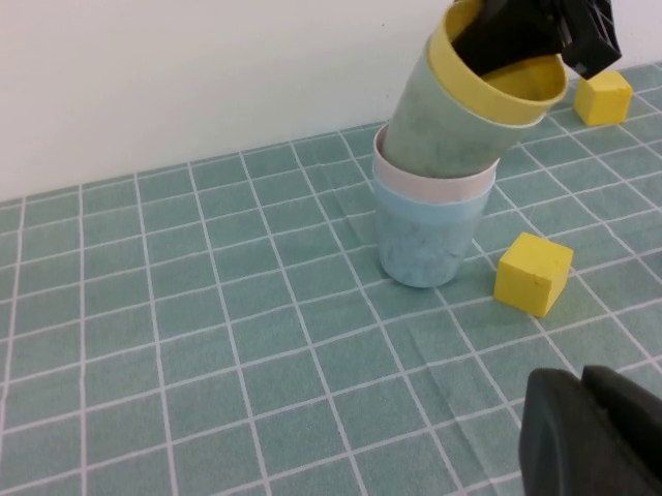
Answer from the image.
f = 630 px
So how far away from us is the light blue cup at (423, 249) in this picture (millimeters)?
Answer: 415 millimeters
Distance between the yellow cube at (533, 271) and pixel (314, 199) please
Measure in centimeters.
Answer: 20.6 centimeters
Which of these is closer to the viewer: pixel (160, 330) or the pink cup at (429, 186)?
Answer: the pink cup at (429, 186)
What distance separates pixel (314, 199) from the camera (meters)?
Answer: 0.539 meters
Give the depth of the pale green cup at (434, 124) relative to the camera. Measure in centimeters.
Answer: 34.1 centimeters
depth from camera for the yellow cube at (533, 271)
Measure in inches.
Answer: 15.8 inches
